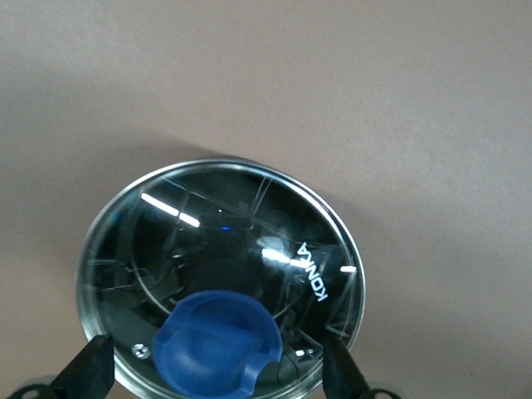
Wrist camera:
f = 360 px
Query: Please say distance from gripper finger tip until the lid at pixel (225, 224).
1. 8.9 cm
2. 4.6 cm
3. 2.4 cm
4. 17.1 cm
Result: 1.
